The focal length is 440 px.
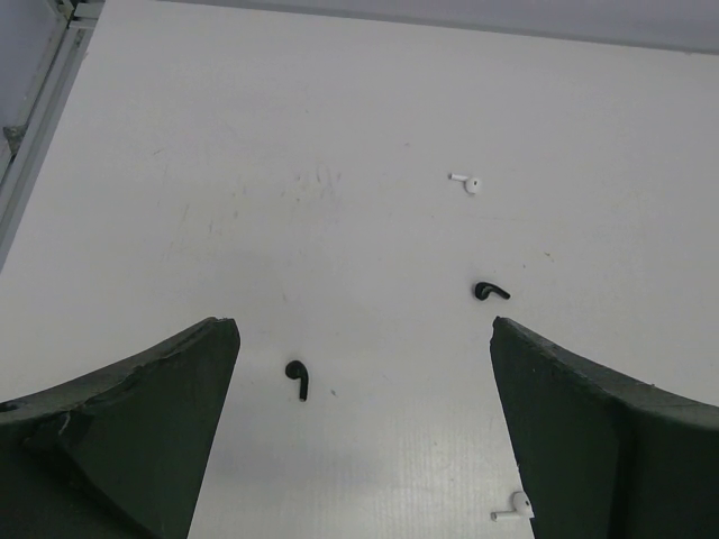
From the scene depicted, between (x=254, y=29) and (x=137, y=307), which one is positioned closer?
(x=137, y=307)

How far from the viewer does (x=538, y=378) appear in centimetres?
10.8

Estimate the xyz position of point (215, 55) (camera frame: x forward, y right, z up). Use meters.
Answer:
(0.479, -0.159, 0.240)

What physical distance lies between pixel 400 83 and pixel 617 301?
1.029 ft

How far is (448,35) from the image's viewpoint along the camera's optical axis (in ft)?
1.696

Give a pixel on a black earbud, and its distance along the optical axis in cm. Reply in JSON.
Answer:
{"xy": [297, 368], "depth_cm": 35.3}

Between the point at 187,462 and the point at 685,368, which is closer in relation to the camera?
the point at 187,462

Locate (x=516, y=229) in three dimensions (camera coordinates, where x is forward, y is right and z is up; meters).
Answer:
(0.422, 0.150, 0.043)

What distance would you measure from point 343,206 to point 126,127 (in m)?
0.233

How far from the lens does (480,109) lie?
47.6 centimetres

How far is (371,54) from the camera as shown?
0.496 m

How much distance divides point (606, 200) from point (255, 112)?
1.211ft

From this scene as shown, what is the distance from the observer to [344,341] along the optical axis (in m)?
0.369

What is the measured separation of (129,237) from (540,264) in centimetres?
37.6

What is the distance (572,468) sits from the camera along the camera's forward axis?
0.090 m

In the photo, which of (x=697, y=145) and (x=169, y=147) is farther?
(x=697, y=145)

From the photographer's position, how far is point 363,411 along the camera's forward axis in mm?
349

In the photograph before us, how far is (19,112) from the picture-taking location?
473 millimetres
